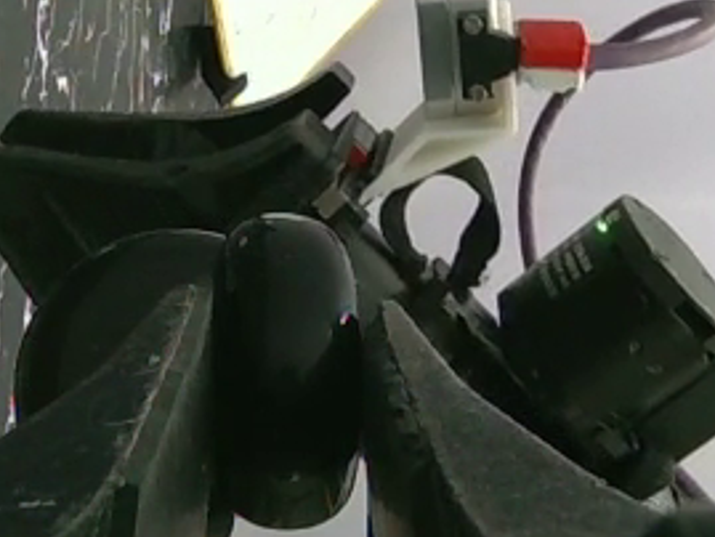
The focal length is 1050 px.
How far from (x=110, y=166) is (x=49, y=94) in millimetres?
178

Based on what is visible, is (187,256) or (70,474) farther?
(187,256)

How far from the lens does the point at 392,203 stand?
32.3cm

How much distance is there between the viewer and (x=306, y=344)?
0.451 ft

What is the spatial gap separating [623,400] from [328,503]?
0.639 ft

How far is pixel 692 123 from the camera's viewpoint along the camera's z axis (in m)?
0.932

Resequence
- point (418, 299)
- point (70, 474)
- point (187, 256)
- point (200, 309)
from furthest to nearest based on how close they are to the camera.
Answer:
point (418, 299) > point (187, 256) > point (200, 309) > point (70, 474)

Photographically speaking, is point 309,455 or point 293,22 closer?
point 309,455

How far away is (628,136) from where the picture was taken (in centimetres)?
92.4

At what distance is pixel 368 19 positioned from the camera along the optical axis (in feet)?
3.189

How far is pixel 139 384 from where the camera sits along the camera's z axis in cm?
10.6

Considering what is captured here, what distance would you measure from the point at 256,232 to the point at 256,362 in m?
0.021

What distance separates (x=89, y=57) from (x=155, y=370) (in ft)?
1.451

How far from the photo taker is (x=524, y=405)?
0.326m

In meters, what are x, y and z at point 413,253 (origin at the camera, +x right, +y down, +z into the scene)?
(0.017, -0.005, 0.330)

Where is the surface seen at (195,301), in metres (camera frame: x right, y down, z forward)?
(-0.022, 0.004, 0.138)

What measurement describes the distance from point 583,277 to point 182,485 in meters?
0.223

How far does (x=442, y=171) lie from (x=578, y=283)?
0.169 feet

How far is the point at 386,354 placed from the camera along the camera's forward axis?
11.9cm

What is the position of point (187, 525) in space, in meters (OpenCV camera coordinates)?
(-0.018, 0.027, 0.112)

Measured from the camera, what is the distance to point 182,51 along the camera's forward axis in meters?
0.730

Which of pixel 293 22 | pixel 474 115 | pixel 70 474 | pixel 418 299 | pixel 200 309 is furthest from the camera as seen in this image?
pixel 293 22
